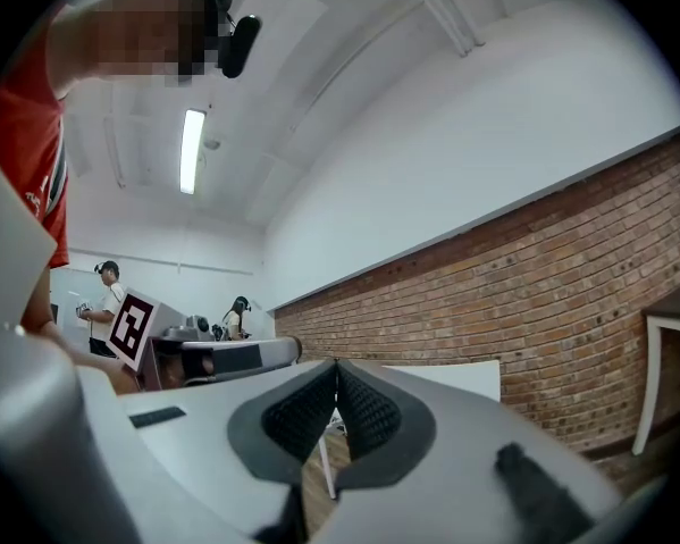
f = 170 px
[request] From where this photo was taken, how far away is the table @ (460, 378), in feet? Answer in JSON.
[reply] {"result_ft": 1.9}
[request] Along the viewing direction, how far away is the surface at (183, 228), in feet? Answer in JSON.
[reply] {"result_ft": 7.9}
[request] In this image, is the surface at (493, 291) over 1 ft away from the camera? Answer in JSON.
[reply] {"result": true}
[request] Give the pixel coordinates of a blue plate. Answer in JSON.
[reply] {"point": null}
